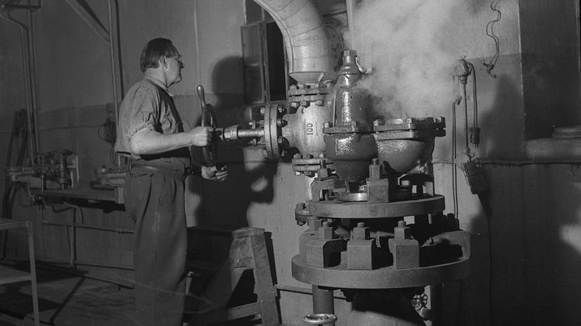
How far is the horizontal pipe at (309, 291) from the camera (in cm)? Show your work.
Endpoints: (275, 288), (344, 295)
Physical size ≈ 37.7 cm
Size in pixels = √((344 − 275)² + (295 − 288)²) = 69 px
Focal length ≈ 700 px
Distance from the camera = focal length × physical size / size in pixels = 700 × 37.7 / 69 = 382.5 cm
